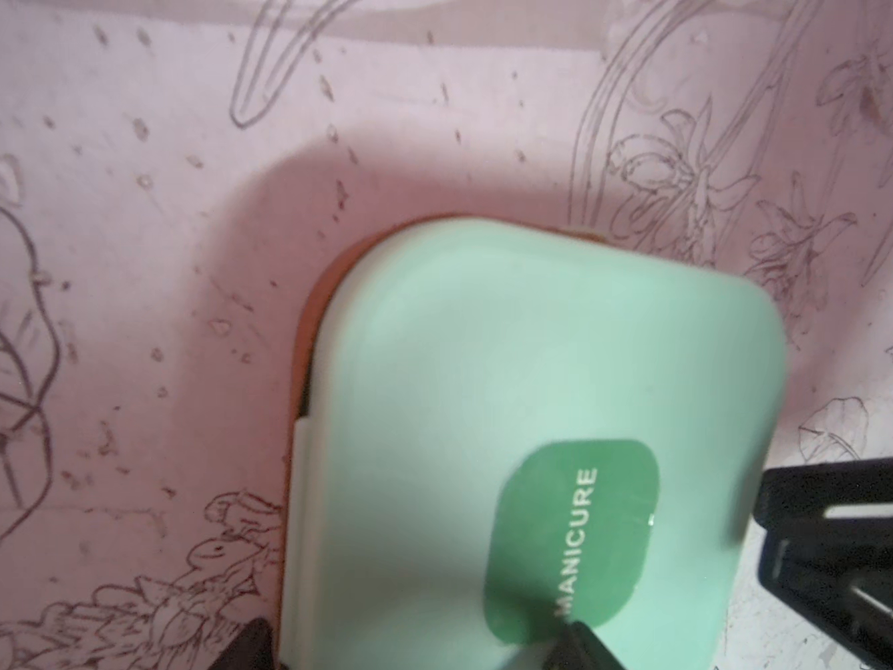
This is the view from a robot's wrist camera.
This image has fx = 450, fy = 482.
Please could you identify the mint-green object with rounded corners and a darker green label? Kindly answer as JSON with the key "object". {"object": "manicure case"}
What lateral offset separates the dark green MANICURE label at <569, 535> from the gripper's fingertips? right by 2.9 centimeters
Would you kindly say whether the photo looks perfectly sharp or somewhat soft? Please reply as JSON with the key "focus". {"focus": "somewhat soft"}
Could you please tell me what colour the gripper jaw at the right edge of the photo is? Black
